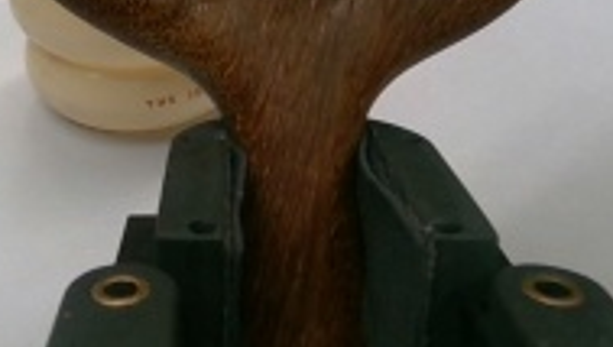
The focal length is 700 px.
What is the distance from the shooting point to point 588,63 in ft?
1.172

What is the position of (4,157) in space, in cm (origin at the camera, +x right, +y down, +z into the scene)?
(-12.8, -0.7, 28.5)

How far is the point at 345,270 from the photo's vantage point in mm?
89

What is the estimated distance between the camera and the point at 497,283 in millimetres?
72

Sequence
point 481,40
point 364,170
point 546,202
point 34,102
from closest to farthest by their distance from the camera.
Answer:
point 364,170, point 546,202, point 34,102, point 481,40

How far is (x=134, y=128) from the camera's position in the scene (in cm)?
28.9

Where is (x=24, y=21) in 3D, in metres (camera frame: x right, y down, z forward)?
(-0.114, -0.062, 0.270)

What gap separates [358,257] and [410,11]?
31mm

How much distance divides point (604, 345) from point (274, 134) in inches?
1.63

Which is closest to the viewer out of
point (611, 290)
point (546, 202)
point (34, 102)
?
point (611, 290)

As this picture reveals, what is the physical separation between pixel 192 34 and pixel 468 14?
1.40 inches

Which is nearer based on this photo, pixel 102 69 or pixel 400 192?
pixel 400 192

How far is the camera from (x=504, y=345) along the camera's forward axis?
68 millimetres

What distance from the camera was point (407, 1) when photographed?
88mm

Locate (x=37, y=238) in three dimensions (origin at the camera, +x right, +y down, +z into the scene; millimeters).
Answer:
(-100, 24, 253)

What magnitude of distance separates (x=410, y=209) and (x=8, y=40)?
12.97 inches

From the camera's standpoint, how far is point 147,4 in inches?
3.24

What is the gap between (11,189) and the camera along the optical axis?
0.271 metres

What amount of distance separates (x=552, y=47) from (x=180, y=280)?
13.09 inches

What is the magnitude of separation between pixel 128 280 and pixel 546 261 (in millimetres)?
218

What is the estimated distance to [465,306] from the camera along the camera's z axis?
7.5 cm

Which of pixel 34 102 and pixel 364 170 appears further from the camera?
pixel 34 102
